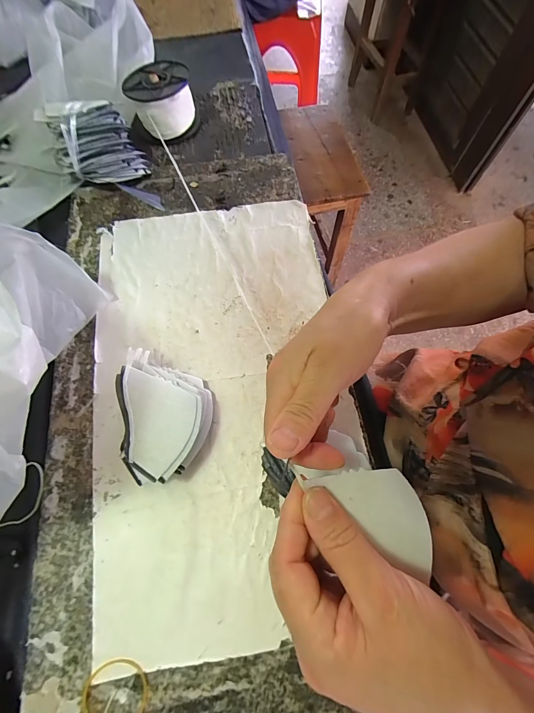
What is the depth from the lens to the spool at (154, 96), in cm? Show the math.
Opposite edges: (167, 60), (167, 142)
Physical span parallel to the image plane ≈ 11.5 cm
Span in pixels = 142 − 60 = 82 px
Focal length ≈ 320 px
Distance = focal length × physical span / span in pixels = 320 × 11.5 / 82 = 44.9 cm
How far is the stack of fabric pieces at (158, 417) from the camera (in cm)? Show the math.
Opposite edges: (140, 348), (140, 486)
Physical span parallel to the image plane ≈ 12.4 cm
Span in pixels = 486 − 348 = 138 px
Distance = focal length × physical span / span in pixels = 320 × 12.4 / 138 = 28.8 cm
